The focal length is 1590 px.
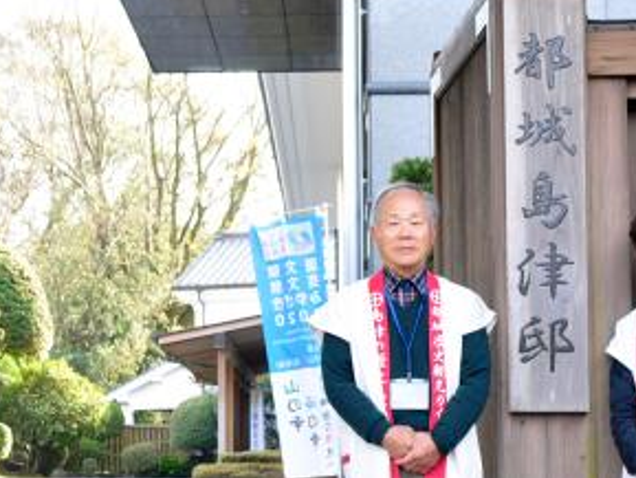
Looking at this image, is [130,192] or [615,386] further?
[130,192]

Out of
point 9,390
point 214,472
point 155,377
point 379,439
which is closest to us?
point 379,439

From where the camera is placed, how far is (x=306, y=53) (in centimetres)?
1572

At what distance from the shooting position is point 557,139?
17.2ft

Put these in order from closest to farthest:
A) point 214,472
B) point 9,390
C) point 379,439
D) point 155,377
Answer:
point 379,439, point 214,472, point 9,390, point 155,377

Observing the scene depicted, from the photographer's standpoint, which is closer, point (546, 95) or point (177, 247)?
point (546, 95)

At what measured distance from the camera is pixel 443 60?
6.82 metres

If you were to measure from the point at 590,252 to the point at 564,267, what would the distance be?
204 millimetres

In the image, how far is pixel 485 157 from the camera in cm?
593

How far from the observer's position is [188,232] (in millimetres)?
38938

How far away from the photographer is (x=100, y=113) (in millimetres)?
37592

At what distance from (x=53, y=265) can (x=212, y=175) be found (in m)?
4.50

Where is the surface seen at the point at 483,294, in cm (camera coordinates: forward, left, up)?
(592, -61, -20)

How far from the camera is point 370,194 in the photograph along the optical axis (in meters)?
12.2

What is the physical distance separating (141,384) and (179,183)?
16.4 feet

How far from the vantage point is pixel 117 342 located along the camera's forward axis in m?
39.7

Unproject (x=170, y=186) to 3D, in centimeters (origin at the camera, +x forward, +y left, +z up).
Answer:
(3851, 357, 128)

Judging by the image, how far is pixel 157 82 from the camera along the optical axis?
124ft

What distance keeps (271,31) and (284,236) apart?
11.4ft

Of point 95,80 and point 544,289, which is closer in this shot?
point 544,289

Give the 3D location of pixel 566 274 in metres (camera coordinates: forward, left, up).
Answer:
(5.21, -0.80, -0.11)

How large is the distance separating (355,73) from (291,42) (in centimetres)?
234

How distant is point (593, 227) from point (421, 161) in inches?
196
